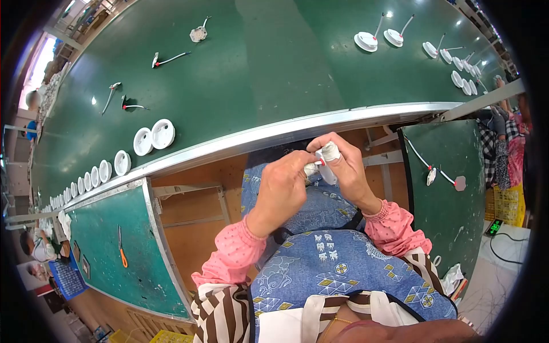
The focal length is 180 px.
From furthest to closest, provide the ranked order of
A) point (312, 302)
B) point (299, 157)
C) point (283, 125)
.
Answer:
point (283, 125) > point (299, 157) > point (312, 302)

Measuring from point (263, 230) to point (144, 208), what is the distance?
371 mm

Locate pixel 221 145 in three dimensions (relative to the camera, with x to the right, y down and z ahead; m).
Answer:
(-0.100, -0.062, 0.352)

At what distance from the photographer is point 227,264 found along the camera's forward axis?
0.276 metres

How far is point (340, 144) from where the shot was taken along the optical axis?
0.249 meters

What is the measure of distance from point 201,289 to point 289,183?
0.286m

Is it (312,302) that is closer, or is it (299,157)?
(312,302)

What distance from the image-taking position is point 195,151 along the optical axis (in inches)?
13.98

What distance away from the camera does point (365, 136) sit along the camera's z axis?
0.969 metres

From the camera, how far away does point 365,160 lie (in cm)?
68.8

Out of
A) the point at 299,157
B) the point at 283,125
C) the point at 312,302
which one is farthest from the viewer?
the point at 283,125

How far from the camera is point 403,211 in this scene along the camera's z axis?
0.955 feet

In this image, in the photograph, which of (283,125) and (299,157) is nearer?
(299,157)

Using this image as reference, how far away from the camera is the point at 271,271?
0.861ft

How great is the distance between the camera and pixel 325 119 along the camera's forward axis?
1.119ft

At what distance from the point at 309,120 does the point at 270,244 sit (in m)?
0.306

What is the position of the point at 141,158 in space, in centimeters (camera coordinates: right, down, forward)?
(-35.1, -4.3, 38.7)

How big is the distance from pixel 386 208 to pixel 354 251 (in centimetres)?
9.8

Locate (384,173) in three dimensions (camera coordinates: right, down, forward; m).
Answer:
(0.677, -0.007, 0.874)

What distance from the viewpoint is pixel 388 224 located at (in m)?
0.268

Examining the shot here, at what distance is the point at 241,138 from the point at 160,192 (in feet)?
1.113

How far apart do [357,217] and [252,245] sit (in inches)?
11.09
